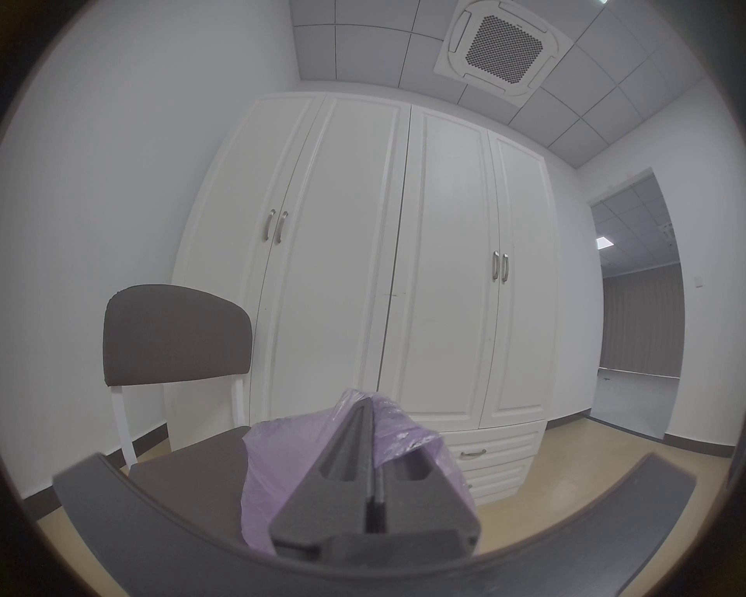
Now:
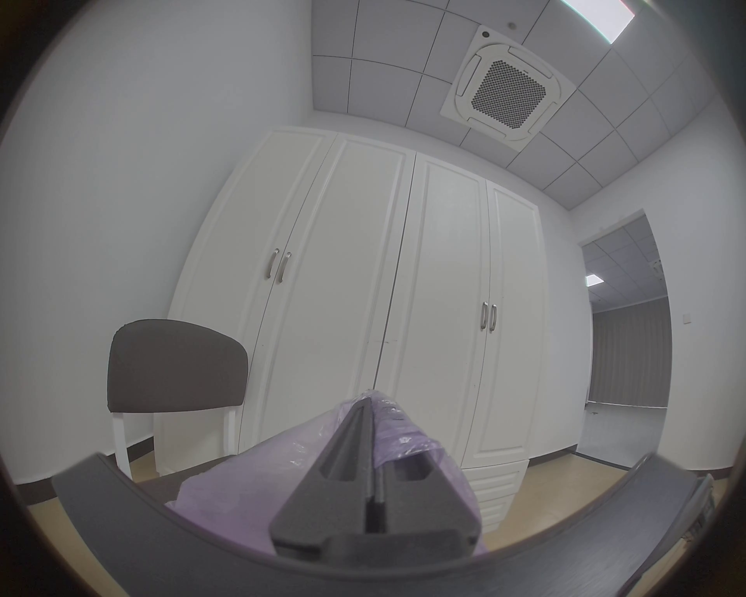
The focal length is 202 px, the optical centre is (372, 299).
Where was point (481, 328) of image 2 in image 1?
[493, 278]
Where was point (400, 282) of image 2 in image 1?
[404, 233]
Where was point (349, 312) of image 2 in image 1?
[353, 266]
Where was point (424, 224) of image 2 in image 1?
[425, 174]
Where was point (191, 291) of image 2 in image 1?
[190, 264]
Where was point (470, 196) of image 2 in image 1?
[472, 145]
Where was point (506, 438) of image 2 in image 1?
[524, 396]
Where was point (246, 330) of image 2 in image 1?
[248, 295]
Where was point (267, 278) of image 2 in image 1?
[265, 240]
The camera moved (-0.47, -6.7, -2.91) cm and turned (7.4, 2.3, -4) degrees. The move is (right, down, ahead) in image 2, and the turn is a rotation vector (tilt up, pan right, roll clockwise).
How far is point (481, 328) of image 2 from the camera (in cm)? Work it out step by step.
Same point in image 1: (493, 278)
Lens distortion: too large to triangulate
Estimated depth ≈ 70.9 cm
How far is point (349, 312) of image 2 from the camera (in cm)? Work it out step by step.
Same point in image 1: (353, 266)
Lens distortion: small
With the camera's turn undone = (353, 266) rotated by (-7.4, -2.3, 4) degrees = (347, 291)
Shift in y = 291 − 312 = -21 px
Pixels from centre = 291 − 299 = -8 px
Depth = (focal length × move down − pixels from centre × move ahead) / shift = (202 × (-6.7) − (-8) × (-2.91)) / (-21) = (-1353.4 − 23.28) / (-21) = -1376.68 / (-21) = 65.6 cm
